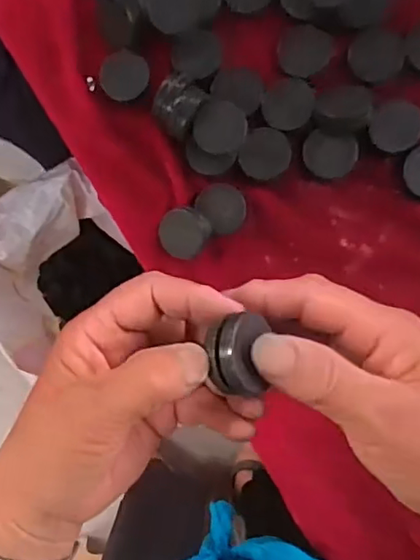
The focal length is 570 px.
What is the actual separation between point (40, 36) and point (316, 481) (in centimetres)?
36.6

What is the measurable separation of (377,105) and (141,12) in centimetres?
15.8

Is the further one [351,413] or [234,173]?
[234,173]

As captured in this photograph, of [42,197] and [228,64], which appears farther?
[42,197]

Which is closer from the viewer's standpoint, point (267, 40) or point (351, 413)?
point (351, 413)

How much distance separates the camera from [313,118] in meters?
0.380

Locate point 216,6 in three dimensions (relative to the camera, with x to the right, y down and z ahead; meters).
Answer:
(0.002, -0.172, 0.377)

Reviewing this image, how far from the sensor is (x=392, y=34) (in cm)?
37.5

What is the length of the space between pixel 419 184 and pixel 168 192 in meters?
0.160

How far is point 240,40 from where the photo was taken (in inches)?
15.10

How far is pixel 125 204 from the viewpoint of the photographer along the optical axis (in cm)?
39.6

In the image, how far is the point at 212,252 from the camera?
1.304 feet

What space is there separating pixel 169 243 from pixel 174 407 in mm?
146

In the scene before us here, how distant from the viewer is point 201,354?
22.2cm

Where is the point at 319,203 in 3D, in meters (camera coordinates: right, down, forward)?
(0.070, -0.048, 0.387)

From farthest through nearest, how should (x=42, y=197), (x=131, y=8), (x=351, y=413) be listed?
(x=42, y=197) → (x=131, y=8) → (x=351, y=413)

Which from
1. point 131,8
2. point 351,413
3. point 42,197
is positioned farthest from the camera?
point 42,197

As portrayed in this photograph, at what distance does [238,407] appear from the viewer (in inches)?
9.43

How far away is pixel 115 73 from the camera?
38.4 cm

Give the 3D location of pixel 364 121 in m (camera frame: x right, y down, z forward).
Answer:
(0.094, -0.098, 0.378)

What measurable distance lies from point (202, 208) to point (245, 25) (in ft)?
0.390

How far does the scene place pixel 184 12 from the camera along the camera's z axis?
14.62 inches

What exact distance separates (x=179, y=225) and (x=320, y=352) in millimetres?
178
